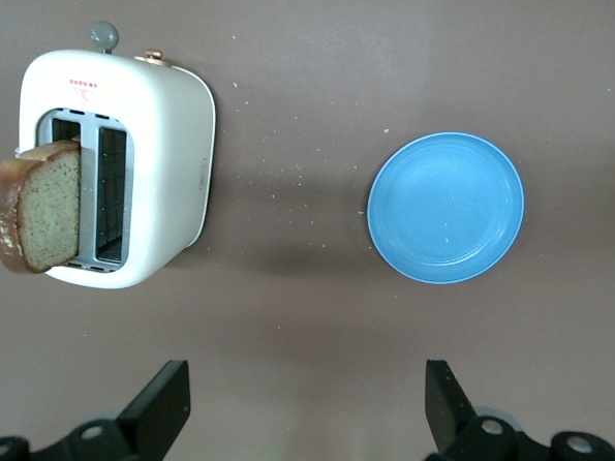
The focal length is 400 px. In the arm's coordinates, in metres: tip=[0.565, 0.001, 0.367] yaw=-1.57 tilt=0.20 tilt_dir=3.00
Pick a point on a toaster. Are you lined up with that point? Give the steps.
Toaster: pixel (141, 112)
Where the gripper would land: (334, 183)
Gap right in the picture: about -0.163 m
Gap up in the picture: about 0.098 m
Picture right, in the arm's axes = (cos(yaw), sin(yaw)) = (cos(-1.57), sin(-1.57)) = (0.001, -1.000)
Picture up, in the arm's axes = (-sin(yaw), cos(yaw)) = (1.000, 0.001)
Move = gap right * picture right + gap up * picture up = -0.163 * (0.001, -1.000) + 0.098 * (1.000, 0.001) = (0.098, 0.163) m
Goal = tip + move = (0.565, 0.001) + (0.098, 0.163) = (0.663, 0.164) m
Distance to move = sqrt(0.098^2 + 0.163^2) = 0.190 m
Lined up (within 0.02 m)? 0.190 >= 0.02, so no
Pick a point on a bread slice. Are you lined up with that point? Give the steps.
Bread slice: pixel (39, 181)
Where the gripper would land: (334, 183)
Gap right in the picture: about -0.229 m
Gap up in the picture: about 0.048 m
Picture right, in the arm's axes = (cos(yaw), sin(yaw)) = (cos(-1.57), sin(-1.57)) = (0.001, -1.000)
Picture up, in the arm's axes = (-sin(yaw), cos(yaw)) = (1.000, 0.001)
Move = gap right * picture right + gap up * picture up = -0.229 * (0.001, -1.000) + 0.048 * (1.000, 0.001) = (0.048, 0.229) m
Goal = tip + move = (0.565, 0.001) + (0.048, 0.229) = (0.613, 0.230) m
Distance to move = sqrt(0.048^2 + 0.229^2) = 0.234 m
Lined up (within 0.02 m)? 0.234 >= 0.02, so no
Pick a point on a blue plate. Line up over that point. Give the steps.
Blue plate: pixel (447, 196)
Where the gripper would land: (334, 183)
Gap right in the picture: about 0.146 m
Gap up in the picture: about -0.019 m
Picture right, in the arm's axes = (cos(yaw), sin(yaw)) = (cos(-1.57), sin(-1.57)) = (0.001, -1.000)
Picture up, in the arm's axes = (-sin(yaw), cos(yaw)) = (1.000, 0.001)
Move = gap right * picture right + gap up * picture up = 0.146 * (0.001, -1.000) + (-0.019) * (1.000, 0.001) = (-0.019, -0.146) m
Goal = tip + move = (0.565, 0.001) + (-0.019, -0.146) = (0.546, -0.145) m
Distance to move = sqrt((-0.019)^2 + (-0.146)^2) = 0.147 m
Already lined up (within 0.02 m)? 0.147 >= 0.02, so no
